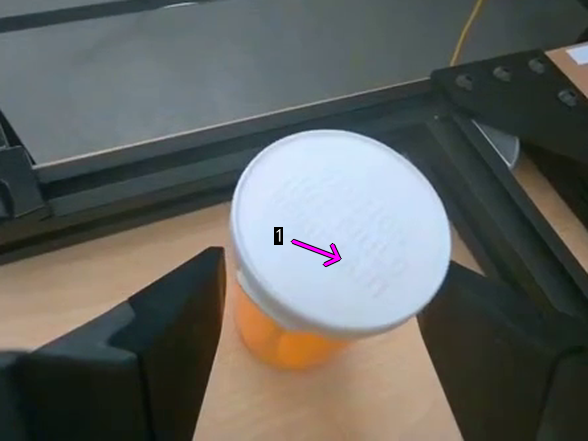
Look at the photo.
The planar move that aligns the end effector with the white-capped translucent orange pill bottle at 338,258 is 0.0 cm right and 1.9 cm up.
